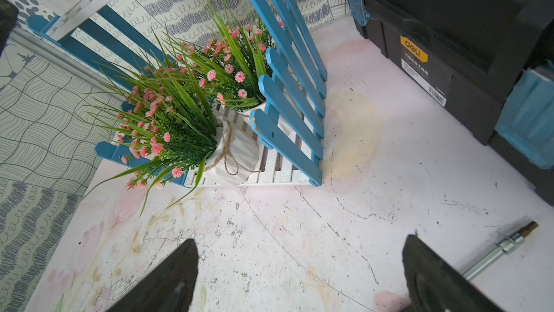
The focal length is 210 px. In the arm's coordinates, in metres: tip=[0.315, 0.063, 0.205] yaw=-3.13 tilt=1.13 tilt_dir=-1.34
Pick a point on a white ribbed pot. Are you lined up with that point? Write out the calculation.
White ribbed pot: at (230, 165)
Spot straight below the gripper: (369, 275)
Offset right in the image ~ -0.165 m
Offset up in the image ~ 0.127 m
Image right, in the arm's axes = (cos(yaw), sin(yaw)) = (cos(-3.13), sin(-3.13)) = (-1.000, -0.012)
Image up, in the arm's axes = (-sin(yaw), cos(yaw)) = (0.012, -1.000)
Move = offset right * image right + offset up * image up = -0.165 * (-1.000, -0.012) + 0.127 * (0.012, -1.000) = (0.167, -0.125) m
New position = tip + move = (0.315, 0.063) + (0.167, -0.125) = (0.482, -0.062) m
Length of the move = sqrt(0.167**2 + (-0.125)**2) = 0.209 m
Lined up (within 0.02 m)? 0.209 >= 0.02, so no
